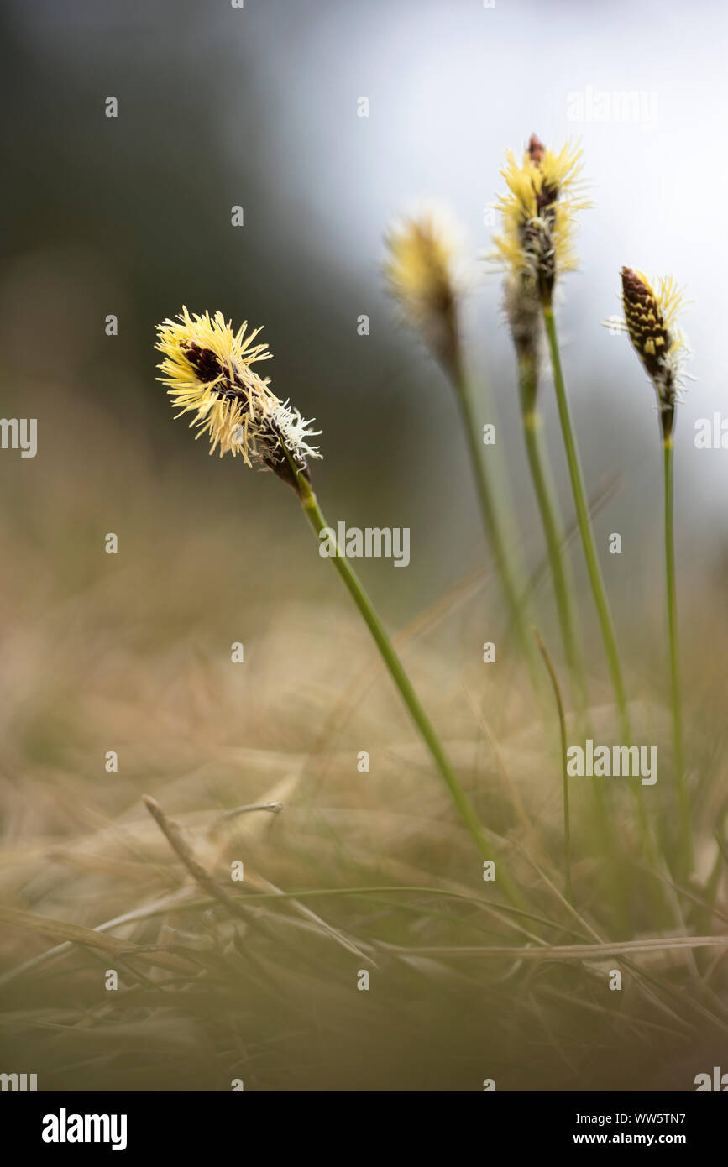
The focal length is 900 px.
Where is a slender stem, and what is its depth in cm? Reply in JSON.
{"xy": [560, 571], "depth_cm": 10.5}
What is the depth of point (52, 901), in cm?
12.7
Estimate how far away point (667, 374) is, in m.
0.094
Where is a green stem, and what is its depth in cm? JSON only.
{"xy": [599, 581], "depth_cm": 9.9}
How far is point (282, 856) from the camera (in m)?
0.122
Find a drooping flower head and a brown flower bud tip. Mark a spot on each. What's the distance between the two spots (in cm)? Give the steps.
Drooping flower head: pixel (230, 392), depth ≈ 9.1 cm
Brown flower bud tip: pixel (644, 322), depth ≈ 9.1 cm
Gap across the image ≈ 4.3 cm
Depth gap = 9.1 - 9.1 = 0.0 cm
Total distance = √(gap across the image² + depth gap²) = √(4.3² + 0.0²) = 4.3 cm
